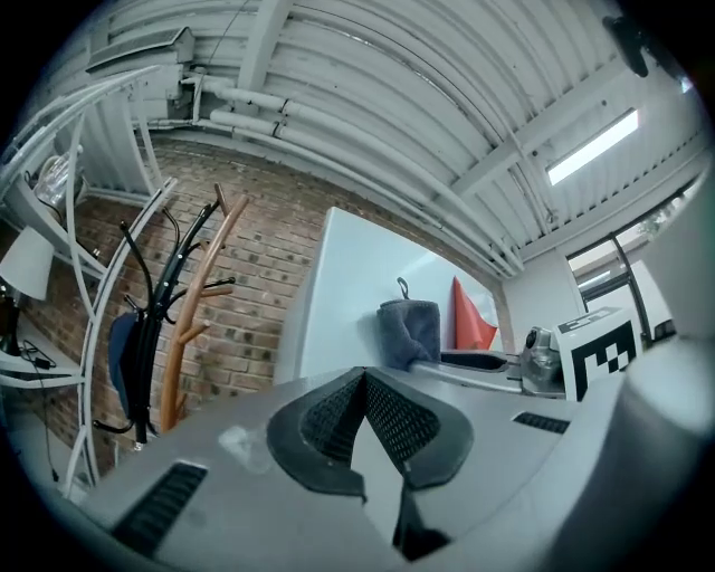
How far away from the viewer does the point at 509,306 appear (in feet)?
7.316

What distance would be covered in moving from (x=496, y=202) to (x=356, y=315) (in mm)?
2272

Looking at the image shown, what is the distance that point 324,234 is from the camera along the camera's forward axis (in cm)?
19.7

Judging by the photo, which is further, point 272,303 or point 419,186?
point 419,186

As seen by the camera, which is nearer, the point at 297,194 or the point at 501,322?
the point at 297,194

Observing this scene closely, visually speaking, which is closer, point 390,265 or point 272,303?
point 390,265

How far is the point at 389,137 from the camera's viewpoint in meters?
1.110

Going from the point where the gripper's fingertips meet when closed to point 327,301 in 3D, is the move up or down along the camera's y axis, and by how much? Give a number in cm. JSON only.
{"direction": "up", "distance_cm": 3.9}

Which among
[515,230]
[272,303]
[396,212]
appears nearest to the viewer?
[272,303]

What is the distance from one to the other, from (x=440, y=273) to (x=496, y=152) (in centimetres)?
166.3

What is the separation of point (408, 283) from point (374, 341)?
0.099 metres

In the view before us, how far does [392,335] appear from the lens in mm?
157

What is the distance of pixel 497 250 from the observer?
1860mm

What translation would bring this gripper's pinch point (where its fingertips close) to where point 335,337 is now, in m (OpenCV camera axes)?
(-0.033, -0.004, 0.045)

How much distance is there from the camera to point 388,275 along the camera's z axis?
21.8 centimetres

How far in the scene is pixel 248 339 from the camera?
1.953 feet

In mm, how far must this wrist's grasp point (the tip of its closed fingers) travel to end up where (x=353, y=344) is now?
54

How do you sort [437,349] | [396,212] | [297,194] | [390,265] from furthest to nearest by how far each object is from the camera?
[396,212]
[297,194]
[390,265]
[437,349]

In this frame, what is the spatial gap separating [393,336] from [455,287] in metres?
0.201

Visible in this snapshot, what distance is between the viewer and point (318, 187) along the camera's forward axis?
108.3cm

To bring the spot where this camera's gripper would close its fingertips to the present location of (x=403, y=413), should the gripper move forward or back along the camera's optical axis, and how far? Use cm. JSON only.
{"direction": "back", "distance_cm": 4.3}

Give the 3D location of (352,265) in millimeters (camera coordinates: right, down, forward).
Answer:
(-11, -24, 195)

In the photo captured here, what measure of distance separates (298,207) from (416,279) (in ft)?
3.146

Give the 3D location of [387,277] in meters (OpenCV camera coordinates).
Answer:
(0.032, -0.011, 0.216)

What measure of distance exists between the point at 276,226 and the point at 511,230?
2769mm

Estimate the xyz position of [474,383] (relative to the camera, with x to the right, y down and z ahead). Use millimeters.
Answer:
(83, 72, 102)

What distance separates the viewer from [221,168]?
0.755 meters
